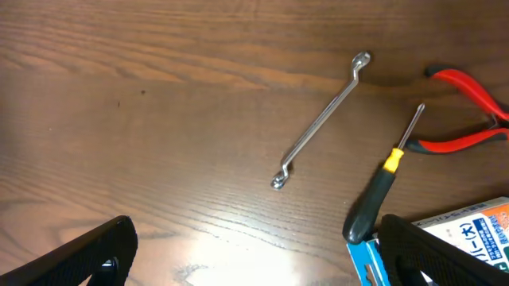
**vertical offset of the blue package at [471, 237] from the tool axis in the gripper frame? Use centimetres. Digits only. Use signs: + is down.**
+8.8

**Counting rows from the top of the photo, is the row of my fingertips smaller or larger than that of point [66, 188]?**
larger

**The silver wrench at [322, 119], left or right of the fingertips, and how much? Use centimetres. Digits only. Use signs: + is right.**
+7.2

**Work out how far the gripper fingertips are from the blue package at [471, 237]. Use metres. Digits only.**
0.219

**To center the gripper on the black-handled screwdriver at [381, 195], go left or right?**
right

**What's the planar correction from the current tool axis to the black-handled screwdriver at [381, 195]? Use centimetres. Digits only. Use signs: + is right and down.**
(+12.0, +7.4)

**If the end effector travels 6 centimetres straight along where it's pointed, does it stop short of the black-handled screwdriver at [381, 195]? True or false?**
true

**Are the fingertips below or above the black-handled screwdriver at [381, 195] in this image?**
below

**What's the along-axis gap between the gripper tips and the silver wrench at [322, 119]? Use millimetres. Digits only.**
183

